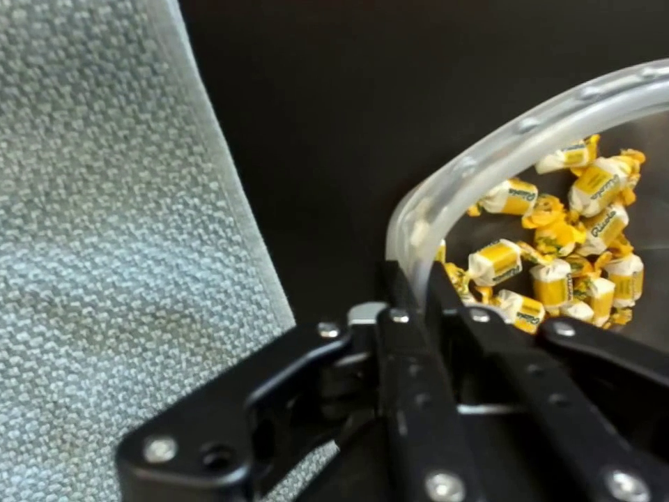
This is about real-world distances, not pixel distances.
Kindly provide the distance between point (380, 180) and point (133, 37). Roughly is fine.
Approximately 4 inches.
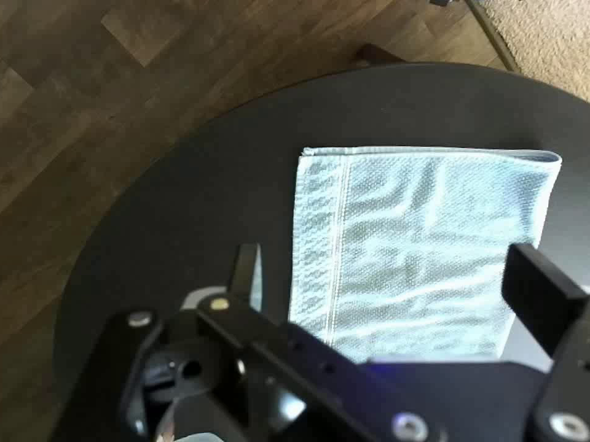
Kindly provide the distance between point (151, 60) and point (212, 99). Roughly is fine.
Approximately 7 inches.
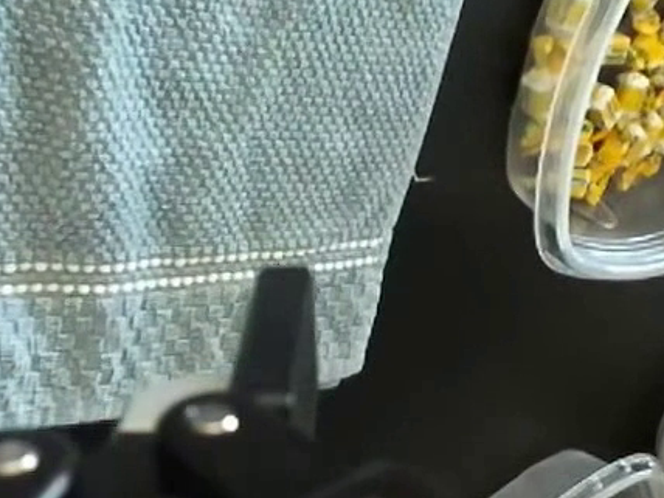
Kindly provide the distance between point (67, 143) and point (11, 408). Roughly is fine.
Approximately 4 inches.
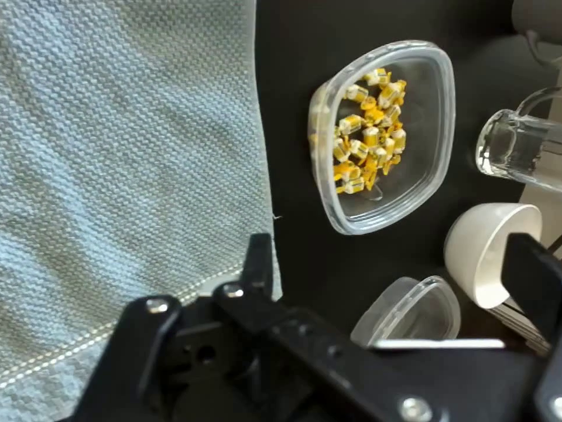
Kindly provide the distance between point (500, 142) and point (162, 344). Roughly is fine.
Approximately 22 inches.
